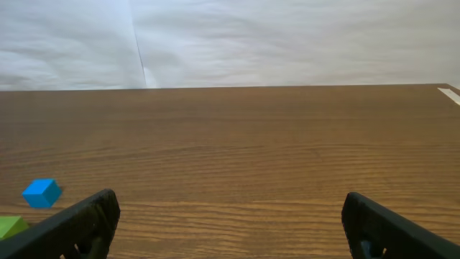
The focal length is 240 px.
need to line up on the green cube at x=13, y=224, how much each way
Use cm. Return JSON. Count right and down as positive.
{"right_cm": -24.0, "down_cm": 13.8}

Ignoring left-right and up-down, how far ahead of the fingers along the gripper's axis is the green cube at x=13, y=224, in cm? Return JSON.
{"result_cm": 10.1}

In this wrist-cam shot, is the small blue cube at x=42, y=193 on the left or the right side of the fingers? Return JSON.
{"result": "left"}

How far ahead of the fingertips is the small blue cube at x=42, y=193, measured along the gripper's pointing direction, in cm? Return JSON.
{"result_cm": 14.9}

